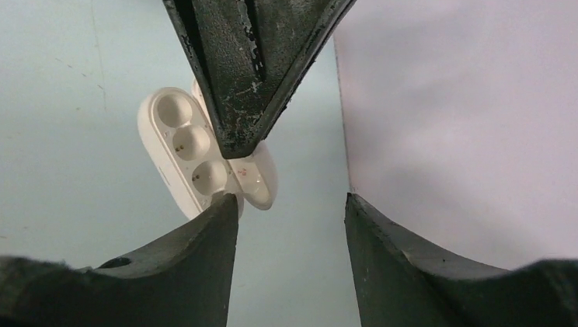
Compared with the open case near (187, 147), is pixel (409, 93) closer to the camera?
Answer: no
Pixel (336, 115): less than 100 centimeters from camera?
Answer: yes
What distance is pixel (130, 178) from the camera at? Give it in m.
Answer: Pixel (130, 178) sits about 0.386 meters away.
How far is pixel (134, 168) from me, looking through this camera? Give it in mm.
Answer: Maybe 390 millimeters.
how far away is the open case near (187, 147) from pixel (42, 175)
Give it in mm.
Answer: About 294 millimeters.
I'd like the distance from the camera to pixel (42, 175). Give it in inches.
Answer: The depth is 13.2 inches.
